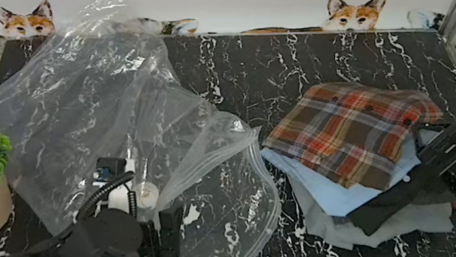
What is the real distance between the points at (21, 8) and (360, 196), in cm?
88.2
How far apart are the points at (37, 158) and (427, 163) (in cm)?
73.8
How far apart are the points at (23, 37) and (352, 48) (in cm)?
83.7
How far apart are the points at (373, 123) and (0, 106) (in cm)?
79.6
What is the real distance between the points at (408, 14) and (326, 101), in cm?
46.4
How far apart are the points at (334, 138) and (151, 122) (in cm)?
39.7
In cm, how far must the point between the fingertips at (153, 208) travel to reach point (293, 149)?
31.3
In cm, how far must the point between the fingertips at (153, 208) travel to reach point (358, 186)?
35.7
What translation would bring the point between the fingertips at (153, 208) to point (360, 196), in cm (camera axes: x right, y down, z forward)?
34.5, 1.0, 11.7
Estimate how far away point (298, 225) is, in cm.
92.7
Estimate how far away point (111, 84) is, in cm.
116.0
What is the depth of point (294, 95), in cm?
112.1
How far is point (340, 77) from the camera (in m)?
1.159
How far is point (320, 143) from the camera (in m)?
0.899
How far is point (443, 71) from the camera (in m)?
1.171
